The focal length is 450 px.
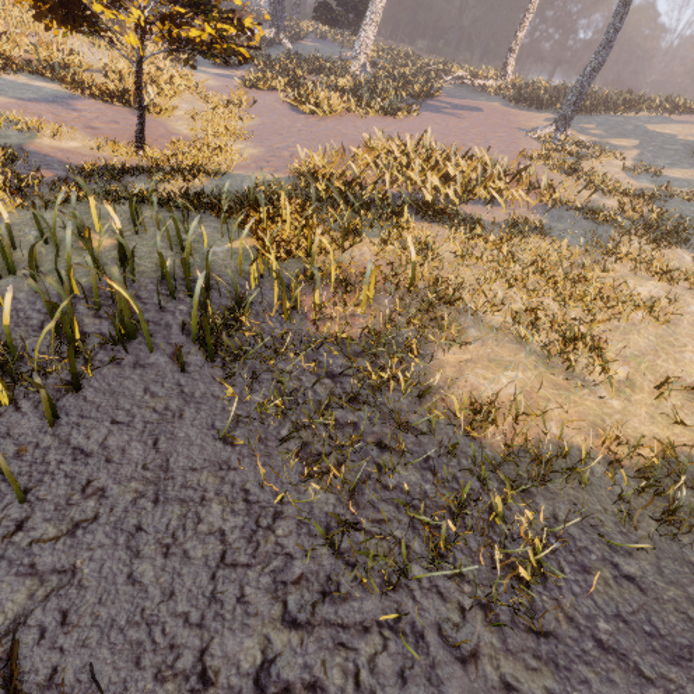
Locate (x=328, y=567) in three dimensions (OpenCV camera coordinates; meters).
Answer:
(-0.14, 1.88, 3.98)

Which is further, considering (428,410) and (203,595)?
(428,410)

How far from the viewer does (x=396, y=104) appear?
73.6ft

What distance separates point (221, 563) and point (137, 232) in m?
6.94

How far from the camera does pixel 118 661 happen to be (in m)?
3.42

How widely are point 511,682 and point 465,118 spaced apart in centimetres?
2486

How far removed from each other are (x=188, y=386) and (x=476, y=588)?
12.7 ft

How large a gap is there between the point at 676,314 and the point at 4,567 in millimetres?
9739

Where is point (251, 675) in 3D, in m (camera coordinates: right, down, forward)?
(-0.66, 2.31, 3.36)

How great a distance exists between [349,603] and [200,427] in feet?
8.04

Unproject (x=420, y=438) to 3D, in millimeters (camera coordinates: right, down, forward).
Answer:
(868, 1045, 5176)

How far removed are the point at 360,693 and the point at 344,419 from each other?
2.62 metres

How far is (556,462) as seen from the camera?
497 centimetres

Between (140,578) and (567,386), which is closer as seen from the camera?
(140,578)

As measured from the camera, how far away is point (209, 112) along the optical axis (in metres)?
18.0

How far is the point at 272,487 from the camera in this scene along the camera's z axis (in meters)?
4.58

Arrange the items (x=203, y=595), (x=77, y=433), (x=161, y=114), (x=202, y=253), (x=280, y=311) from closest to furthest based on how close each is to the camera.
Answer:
(x=203, y=595)
(x=77, y=433)
(x=280, y=311)
(x=202, y=253)
(x=161, y=114)

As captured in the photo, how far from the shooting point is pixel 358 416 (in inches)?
213

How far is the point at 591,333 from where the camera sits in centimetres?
688

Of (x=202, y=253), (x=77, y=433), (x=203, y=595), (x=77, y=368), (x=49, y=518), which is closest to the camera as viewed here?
(x=203, y=595)

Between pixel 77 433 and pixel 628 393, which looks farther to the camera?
pixel 628 393

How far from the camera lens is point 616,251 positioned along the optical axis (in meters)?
9.68

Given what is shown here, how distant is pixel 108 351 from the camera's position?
19.9ft
